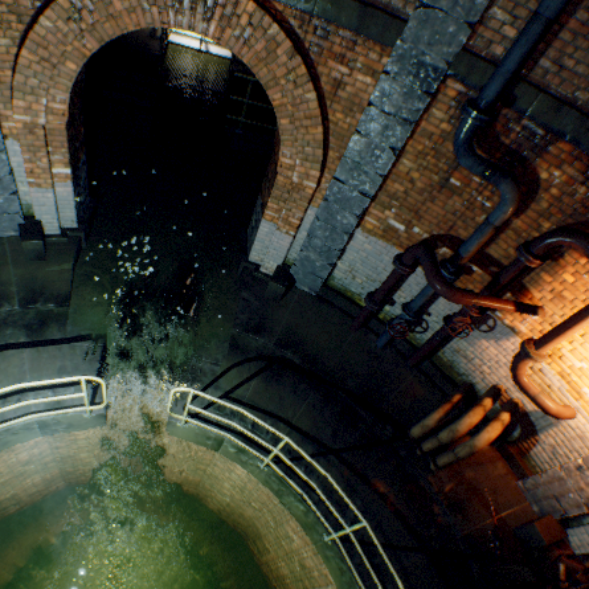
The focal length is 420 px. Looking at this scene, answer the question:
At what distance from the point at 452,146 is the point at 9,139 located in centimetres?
619

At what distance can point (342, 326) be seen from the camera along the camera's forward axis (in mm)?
8312

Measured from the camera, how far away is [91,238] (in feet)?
26.6

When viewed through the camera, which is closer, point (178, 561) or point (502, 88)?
point (502, 88)

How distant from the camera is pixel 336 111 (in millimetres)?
6203

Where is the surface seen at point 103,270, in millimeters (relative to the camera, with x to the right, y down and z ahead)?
(-3632, -435, 7790)

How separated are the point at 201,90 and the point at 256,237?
7.44m

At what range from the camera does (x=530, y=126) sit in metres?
5.51

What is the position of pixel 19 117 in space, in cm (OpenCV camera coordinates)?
(-377, -240, 569)

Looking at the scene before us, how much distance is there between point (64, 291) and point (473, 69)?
6.74 metres

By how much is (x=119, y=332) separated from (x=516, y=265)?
20.6 feet

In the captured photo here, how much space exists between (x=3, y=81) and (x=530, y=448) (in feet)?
31.0

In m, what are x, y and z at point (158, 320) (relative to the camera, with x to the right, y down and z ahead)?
(-2.56, 0.51, 7.66)

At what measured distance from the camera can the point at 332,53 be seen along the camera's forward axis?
571 centimetres

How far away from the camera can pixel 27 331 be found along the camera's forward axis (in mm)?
6483

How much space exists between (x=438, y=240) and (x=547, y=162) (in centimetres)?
169

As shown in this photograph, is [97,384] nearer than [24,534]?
Yes

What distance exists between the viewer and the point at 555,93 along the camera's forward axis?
206 inches

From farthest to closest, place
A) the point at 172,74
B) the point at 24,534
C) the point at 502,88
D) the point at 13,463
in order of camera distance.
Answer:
the point at 172,74, the point at 24,534, the point at 13,463, the point at 502,88

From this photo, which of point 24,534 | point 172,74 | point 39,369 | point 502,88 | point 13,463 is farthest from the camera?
point 172,74

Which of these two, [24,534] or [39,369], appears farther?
[24,534]

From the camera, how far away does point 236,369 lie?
733 cm

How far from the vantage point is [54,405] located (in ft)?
19.4
